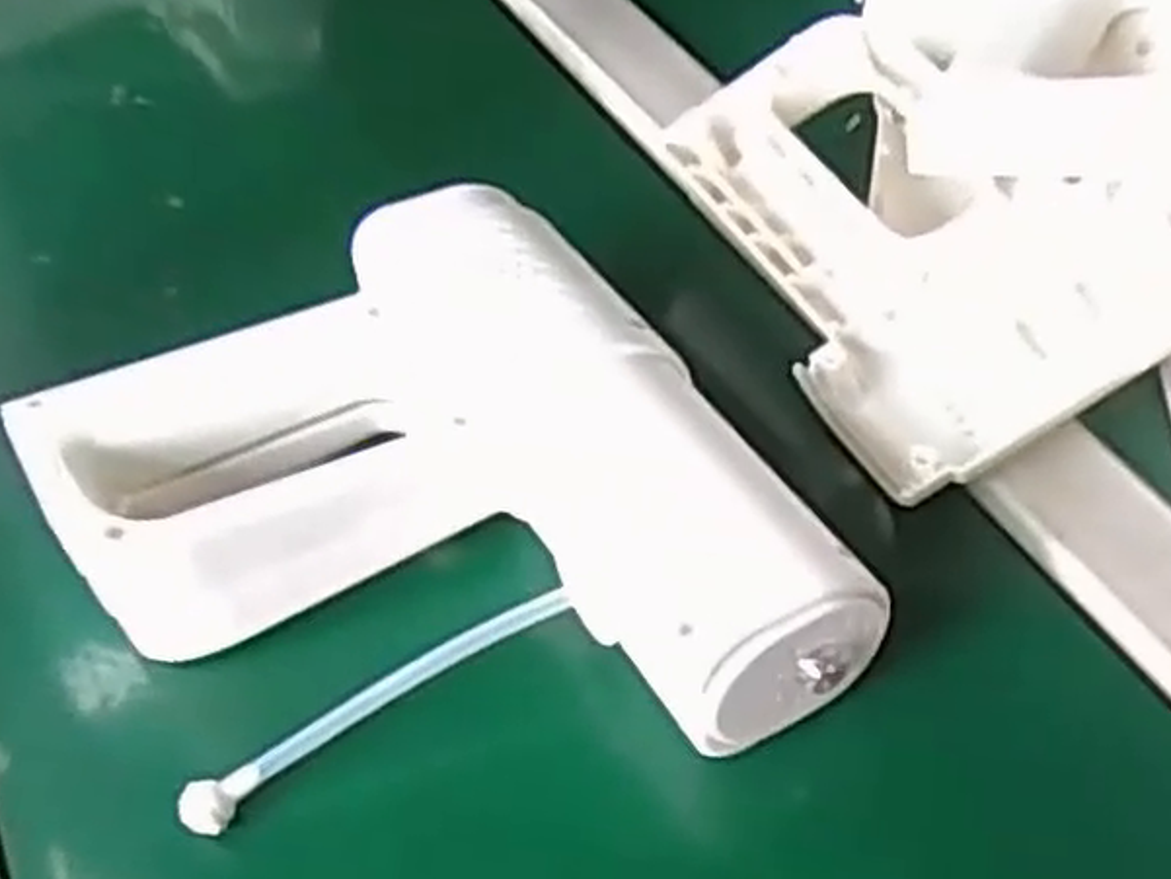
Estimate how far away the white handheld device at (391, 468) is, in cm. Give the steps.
Edges: (38, 512), (822, 518)
True span ≈ 22.4 cm
Apparent span = √((822 - 38)² + (518 - 512)²) = 784 px
Focal length ≈ 1360 px
Depth = focal length · true span / apparent span = 1360 · 22.4 / 784 = 38.9 cm
